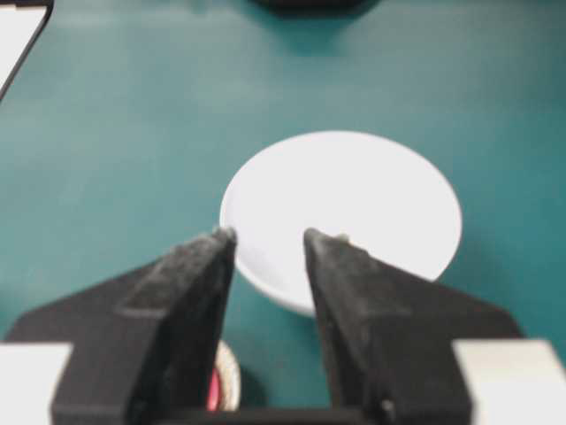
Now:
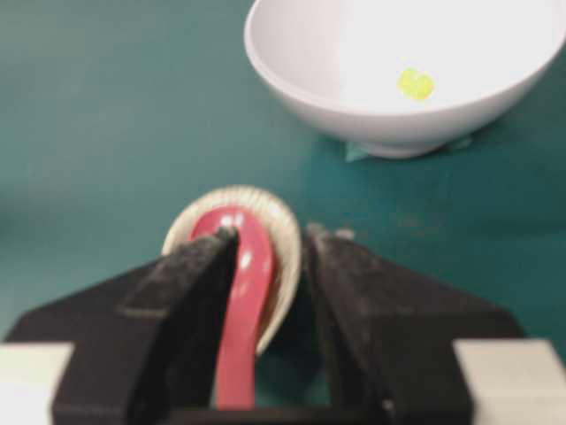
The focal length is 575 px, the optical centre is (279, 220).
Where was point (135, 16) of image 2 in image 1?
[129, 132]
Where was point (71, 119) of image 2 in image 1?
[66, 230]
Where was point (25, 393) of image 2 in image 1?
on the gripper
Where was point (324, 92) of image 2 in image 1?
[274, 250]
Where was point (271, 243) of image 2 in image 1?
[217, 383]
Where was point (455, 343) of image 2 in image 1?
on the gripper
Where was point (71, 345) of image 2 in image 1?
on the gripper
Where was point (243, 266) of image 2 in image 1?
hidden
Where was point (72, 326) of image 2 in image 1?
on the gripper
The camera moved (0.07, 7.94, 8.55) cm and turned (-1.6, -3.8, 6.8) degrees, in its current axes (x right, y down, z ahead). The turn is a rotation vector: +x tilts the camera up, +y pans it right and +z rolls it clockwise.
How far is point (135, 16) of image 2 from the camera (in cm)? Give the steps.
Match in image 1: (129, 132)
Lens distortion: small
With the camera's turn undone = (129, 132) rotated by (1.6, 3.8, -6.8) degrees = (158, 133)
Shift in y = 133 - 16 = 117 px
Pixels from centre = 133 - 220 = -87 px
Depth = (focal length × move down - pixels from centre × move ahead) / shift = (575 × 7.94 - (-87) × 8.55) / 117 = (4565.5 - (-743.85)) / 117 = 5309.35 / 117 = 45.4 cm
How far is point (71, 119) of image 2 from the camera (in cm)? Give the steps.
Match in image 1: (66, 230)
Lens distortion: small
With the camera's turn undone = (66, 230) rotated by (1.6, 3.8, -6.8) degrees = (110, 236)
Shift in y = 236 - 119 = 117 px
Pixels from centre = 236 - 220 = 16 px
Depth = (focal length × move down - pixels from centre × move ahead) / shift = (575 × 7.94 - 16 × 8.55) / 117 = (4565.5 - 136.8) / 117 = 4428.7 / 117 = 37.9 cm
